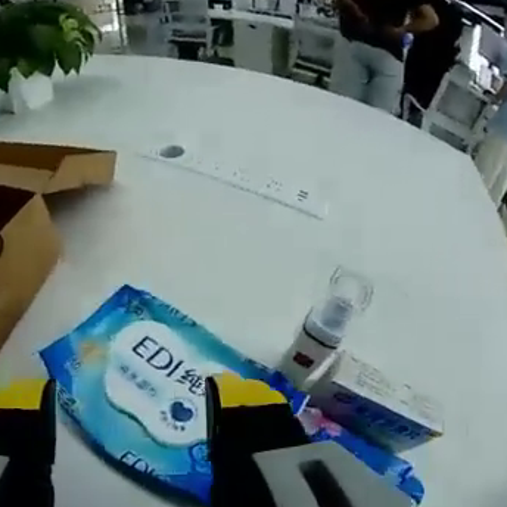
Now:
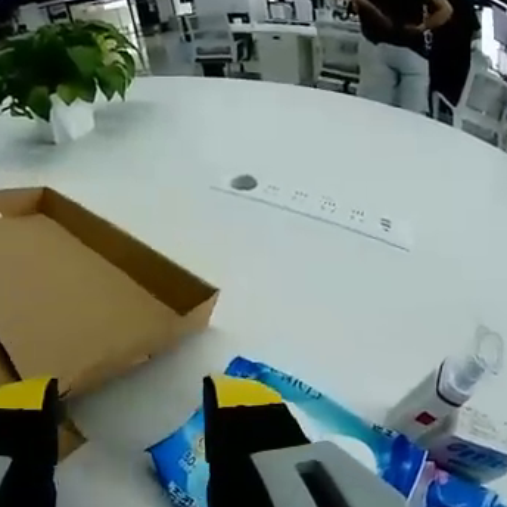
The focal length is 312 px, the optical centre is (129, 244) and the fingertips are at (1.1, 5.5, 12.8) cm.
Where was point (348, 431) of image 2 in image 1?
[218, 358]
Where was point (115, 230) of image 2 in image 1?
[39, 172]
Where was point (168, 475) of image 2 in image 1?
[56, 377]
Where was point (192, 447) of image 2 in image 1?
[78, 353]
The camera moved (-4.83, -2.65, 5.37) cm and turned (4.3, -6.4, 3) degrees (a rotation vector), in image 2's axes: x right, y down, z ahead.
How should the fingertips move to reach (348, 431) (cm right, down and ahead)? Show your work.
In image 1: (218, 358)
Lens distortion: too large to triangulate
Depth ≈ 13.3 cm
Right of the camera ≈ 13.8 cm
Down from the camera ≈ 11.8 cm
From the fingertips = (right, down, depth) − fingertips = (13.8, 11.8, 13.3) − (1.1, 5.5, 12.8) = (12.7, 6.3, 0.5) cm
Between the fingers? no
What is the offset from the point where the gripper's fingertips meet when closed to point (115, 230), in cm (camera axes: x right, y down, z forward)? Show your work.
In image 1: (39, 172)
Lens distortion: too large to triangulate
Depth ≈ 31.8 cm
Right of the camera = (x − centre x) × depth / focal length = (115 − 129) × 31.8 / 312 = -1.4 cm
Down from the camera = (y − centre y) × depth / focal length = (230 − 244) × 31.8 / 312 = -1.4 cm
From the fingertips = (right, down, depth) − fingertips = (-1.4, -1.4, 31.8) − (1.1, 5.5, 12.8) = (-2.5, -6.9, 19.0) cm
Between the fingers? no
